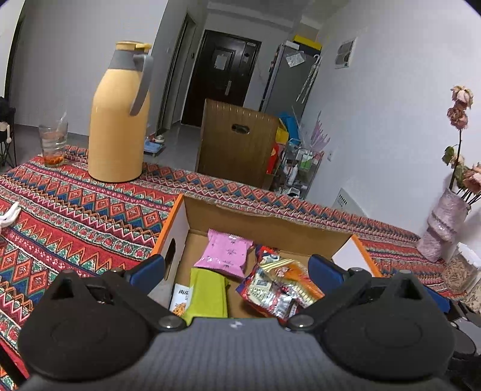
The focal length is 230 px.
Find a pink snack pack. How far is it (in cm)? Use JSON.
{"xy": [224, 255], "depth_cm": 32.6}
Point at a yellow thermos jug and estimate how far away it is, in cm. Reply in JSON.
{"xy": [121, 103], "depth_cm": 37.3}
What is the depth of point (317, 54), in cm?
241.5
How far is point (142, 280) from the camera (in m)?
0.105
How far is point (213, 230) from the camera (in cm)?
37.5
